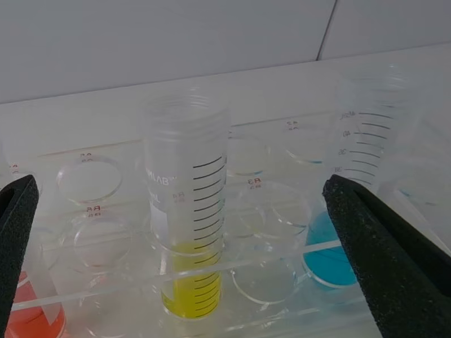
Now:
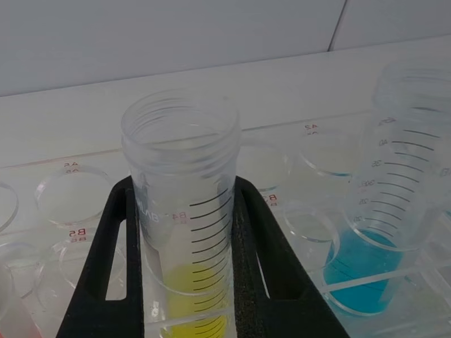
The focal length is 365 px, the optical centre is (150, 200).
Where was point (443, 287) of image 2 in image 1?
hidden
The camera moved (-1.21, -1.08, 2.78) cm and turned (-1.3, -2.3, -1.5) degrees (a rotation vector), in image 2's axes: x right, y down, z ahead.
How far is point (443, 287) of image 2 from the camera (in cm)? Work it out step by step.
Match in image 1: hidden, so can't triangulate
Depth by eye ≈ 18.9 cm
